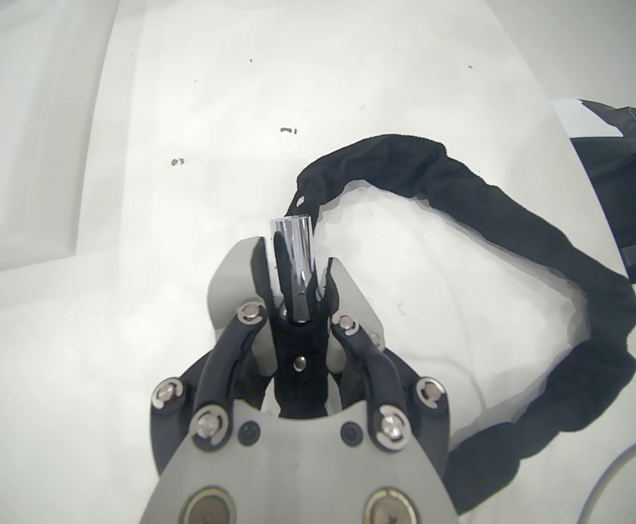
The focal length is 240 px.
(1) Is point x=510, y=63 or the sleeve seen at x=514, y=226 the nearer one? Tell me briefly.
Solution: The sleeve seen at x=514, y=226 is the nearer one.
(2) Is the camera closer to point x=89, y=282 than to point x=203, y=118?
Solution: yes
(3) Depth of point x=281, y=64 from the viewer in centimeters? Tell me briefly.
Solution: The camera is 16.7 cm from point x=281, y=64.
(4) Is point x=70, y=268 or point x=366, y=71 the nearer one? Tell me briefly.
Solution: Looks like point x=70, y=268.
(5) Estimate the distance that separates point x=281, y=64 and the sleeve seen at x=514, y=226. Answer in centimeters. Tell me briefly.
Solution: Around 18.5 cm, point to point.
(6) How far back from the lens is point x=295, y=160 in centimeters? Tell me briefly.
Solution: Roughly 14.8 cm from the viewpoint.
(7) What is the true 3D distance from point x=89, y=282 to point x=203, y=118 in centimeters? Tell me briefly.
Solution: Straight line: 12.6 cm.
